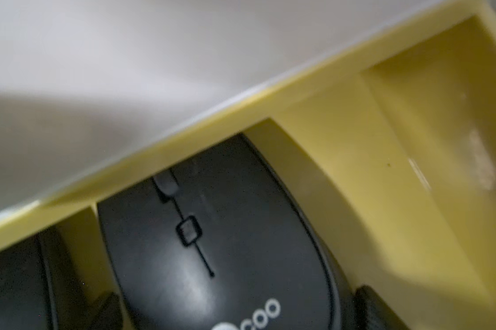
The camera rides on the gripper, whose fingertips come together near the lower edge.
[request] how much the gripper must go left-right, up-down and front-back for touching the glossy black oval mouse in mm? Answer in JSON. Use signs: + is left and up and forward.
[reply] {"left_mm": -1, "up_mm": 16, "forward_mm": -5}
